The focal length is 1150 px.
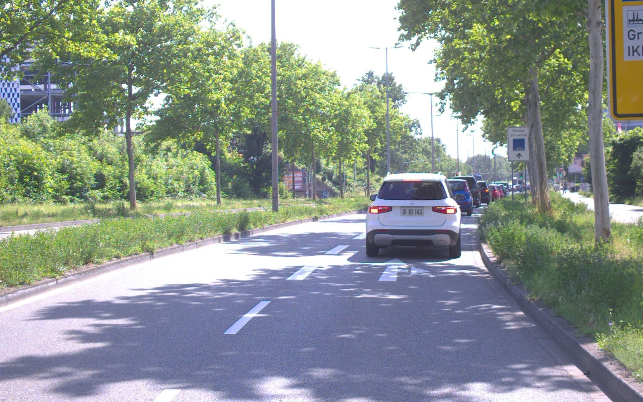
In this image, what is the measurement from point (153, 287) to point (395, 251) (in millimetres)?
6215

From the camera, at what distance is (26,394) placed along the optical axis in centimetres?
828

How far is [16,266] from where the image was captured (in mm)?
14367

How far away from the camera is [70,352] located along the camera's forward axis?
10202 millimetres

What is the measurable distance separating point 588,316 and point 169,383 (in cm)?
440

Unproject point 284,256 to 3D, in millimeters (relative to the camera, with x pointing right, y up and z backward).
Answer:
(-686, -1188, -22884)

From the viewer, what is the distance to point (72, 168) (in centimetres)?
7487

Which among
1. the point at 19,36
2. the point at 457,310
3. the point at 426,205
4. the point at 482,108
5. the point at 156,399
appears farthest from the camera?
the point at 482,108

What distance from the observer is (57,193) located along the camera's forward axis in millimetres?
68295

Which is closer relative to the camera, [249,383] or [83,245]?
[249,383]

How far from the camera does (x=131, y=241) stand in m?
20.1

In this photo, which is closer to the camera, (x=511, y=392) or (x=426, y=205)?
(x=511, y=392)

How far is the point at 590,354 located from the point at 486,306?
4735 millimetres

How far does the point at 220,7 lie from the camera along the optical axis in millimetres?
52871

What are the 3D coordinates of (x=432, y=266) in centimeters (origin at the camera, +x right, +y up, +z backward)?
(201, -123, -2041)

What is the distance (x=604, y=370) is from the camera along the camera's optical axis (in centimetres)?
880

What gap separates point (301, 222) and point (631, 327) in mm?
27552

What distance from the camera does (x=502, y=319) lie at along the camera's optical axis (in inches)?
508

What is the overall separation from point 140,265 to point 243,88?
45.2 metres

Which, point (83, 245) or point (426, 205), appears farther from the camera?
point (426, 205)

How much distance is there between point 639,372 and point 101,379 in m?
3.96

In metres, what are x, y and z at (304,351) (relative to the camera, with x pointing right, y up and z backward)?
(-0.13, -1.40, -10.43)

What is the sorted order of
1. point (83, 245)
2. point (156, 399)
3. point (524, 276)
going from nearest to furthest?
point (156, 399)
point (524, 276)
point (83, 245)
